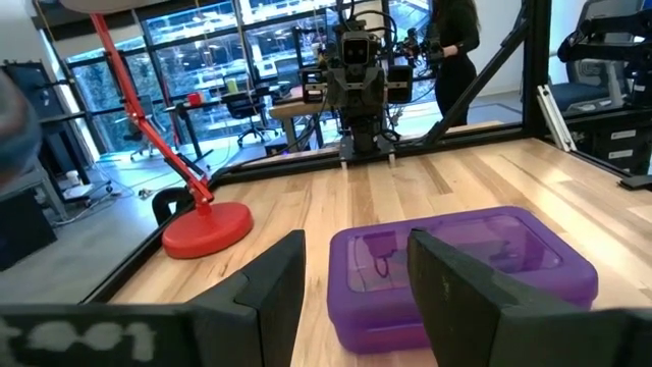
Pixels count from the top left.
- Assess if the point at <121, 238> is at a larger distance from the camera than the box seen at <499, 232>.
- yes
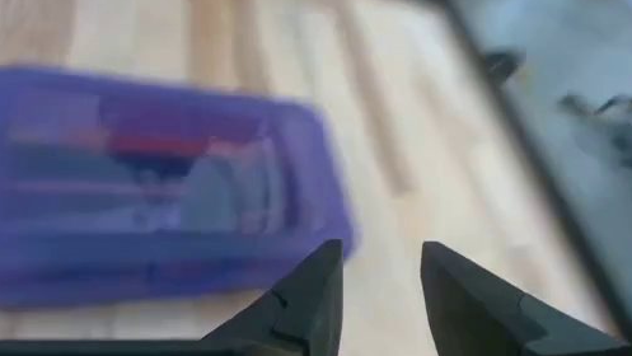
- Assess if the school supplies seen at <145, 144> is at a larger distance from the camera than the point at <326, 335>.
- yes
